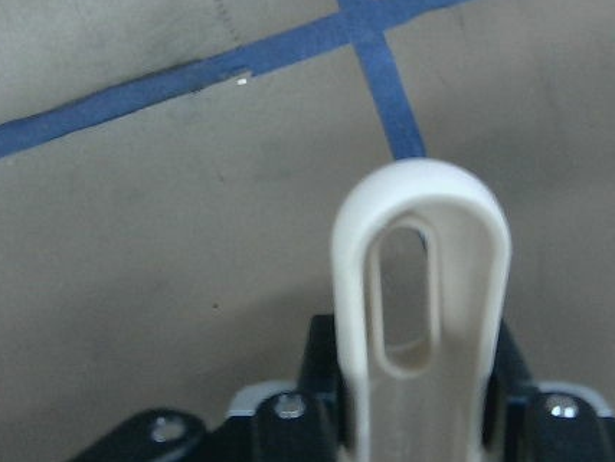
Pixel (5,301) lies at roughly 0.212 m from the camera.
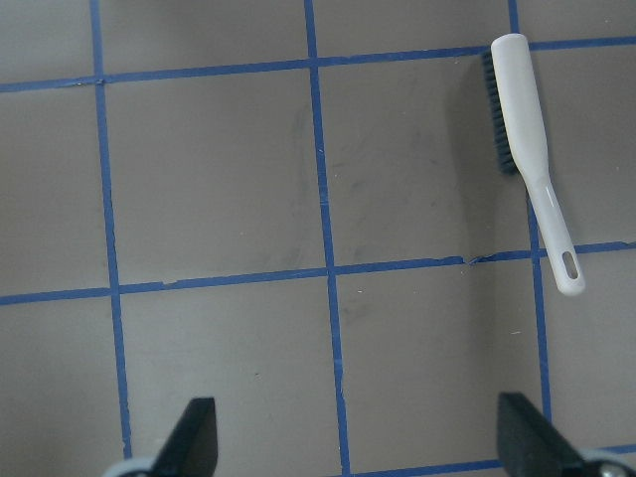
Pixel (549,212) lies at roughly 0.473 m from the camera.
